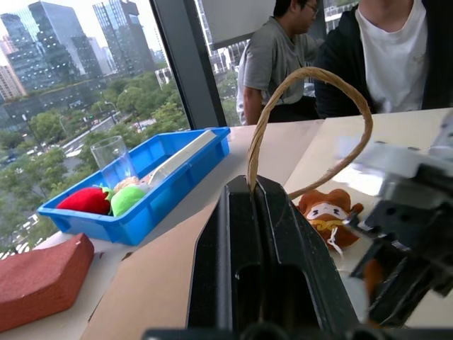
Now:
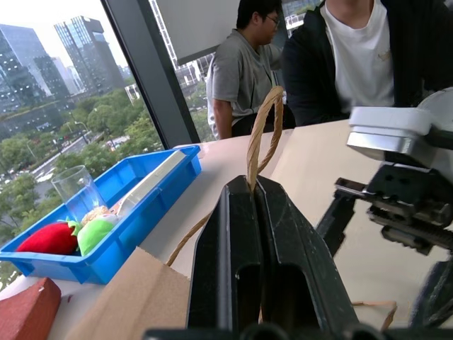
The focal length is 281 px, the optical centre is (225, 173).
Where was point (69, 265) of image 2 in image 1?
[103, 224]
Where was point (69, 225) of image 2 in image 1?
[103, 191]
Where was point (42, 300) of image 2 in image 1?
[78, 252]
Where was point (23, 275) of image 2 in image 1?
[60, 231]
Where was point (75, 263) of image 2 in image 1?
[109, 222]
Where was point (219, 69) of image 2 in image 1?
[253, 57]
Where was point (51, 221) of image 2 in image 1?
[87, 185]
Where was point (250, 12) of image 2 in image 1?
[288, 0]
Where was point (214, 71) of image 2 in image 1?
[247, 58]
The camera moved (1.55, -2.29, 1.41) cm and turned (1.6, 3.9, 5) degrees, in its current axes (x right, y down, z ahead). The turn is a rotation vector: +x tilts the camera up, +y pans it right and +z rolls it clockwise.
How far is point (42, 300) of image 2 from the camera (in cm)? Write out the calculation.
Same point in image 1: (78, 252)
Lens distortion: small
With the camera's turn undone = (78, 252) rotated by (-1.6, -3.9, -5) degrees = (60, 278)
Shift in y = 278 − 300 = -22 px
Pixels from centre = 278 − 173 = 105 px
Depth = (focal length × move down − pixels from centre × move ahead) / shift = (281 × (-2.29) − 105 × 1.41) / (-22) = (-643.49 − 148.05) / (-22) = -791.54 / (-22) = 36.0 cm
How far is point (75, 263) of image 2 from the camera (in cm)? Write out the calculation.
Same point in image 1: (109, 222)
Lens distortion: small
With the camera's turn undone = (109, 222) rotated by (-1.6, -3.9, -5) degrees = (90, 243)
Shift in y = 243 − 263 = -20 px
Pixels from centre = 243 − 173 = 70 px
Depth = (focal length × move down − pixels from centre × move ahead) / shift = (281 × (-2.29) − 70 × 1.41) / (-20) = (-643.49 − 98.7) / (-20) = -742.19 / (-20) = 37.1 cm
